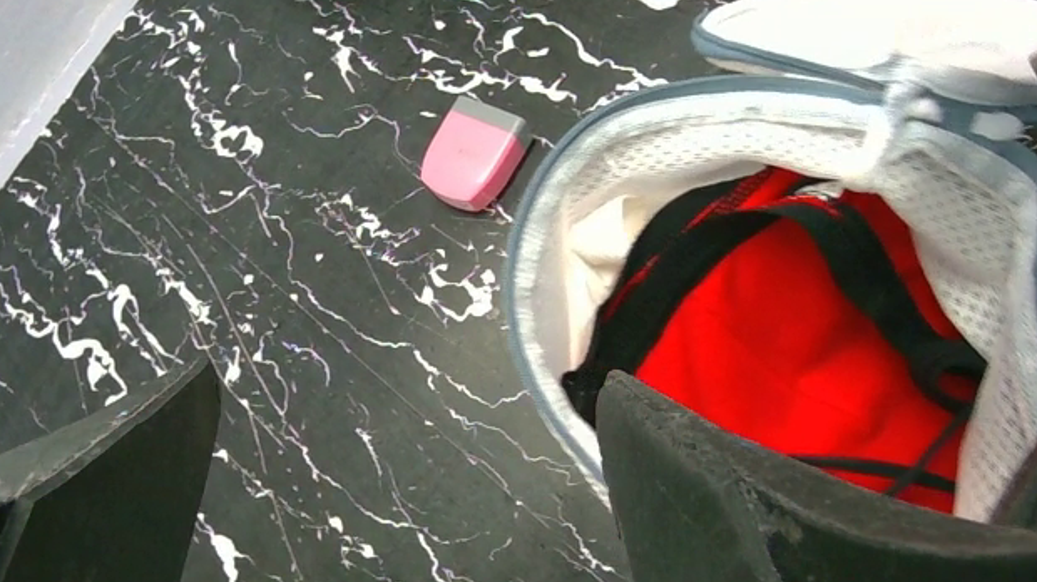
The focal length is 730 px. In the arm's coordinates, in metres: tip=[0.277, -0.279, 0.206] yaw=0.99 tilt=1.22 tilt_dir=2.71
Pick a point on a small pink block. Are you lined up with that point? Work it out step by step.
Small pink block: at (472, 159)
Going straight down, the gripper lands at: (581, 464)
Error right in the picture ~ -0.041 m
Error up in the picture ~ 0.149 m
Picture right, in the arm's axes = (cos(yaw), sin(yaw)) = (cos(0.99), sin(0.99)) = (0.549, 0.836)
Picture up, in the arm's axes = (-sin(yaw), cos(yaw)) = (-0.836, 0.549)
Move = error right * picture right + error up * picture up = -0.041 * (0.549, 0.836) + 0.149 * (-0.836, 0.549) = (-0.147, 0.048) m
New position = tip + move = (0.277, -0.279) + (-0.147, 0.048) = (0.130, -0.231) m
Length of the move = sqrt((-0.147)**2 + 0.048**2) = 0.155 m
Lined up (within 0.02 m)? 0.155 >= 0.02, so no
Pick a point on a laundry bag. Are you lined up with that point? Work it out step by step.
Laundry bag: at (887, 109)
Going straight down, the gripper lands at: (581, 464)
Error right in the picture ~ 0.113 m
Error up in the picture ~ 0.083 m
Picture right, in the arm's axes = (cos(yaw), sin(yaw)) = (cos(0.99), sin(0.99)) = (0.549, 0.836)
Picture up, in the arm's axes = (-sin(yaw), cos(yaw)) = (-0.836, 0.549)
Move = error right * picture right + error up * picture up = 0.113 * (0.549, 0.836) + 0.083 * (-0.836, 0.549) = (-0.007, 0.140) m
New position = tip + move = (0.277, -0.279) + (-0.007, 0.140) = (0.270, -0.139) m
Length of the move = sqrt((-0.007)**2 + 0.140**2) = 0.140 m
Lined up (within 0.02 m)? 0.140 >= 0.02, so no
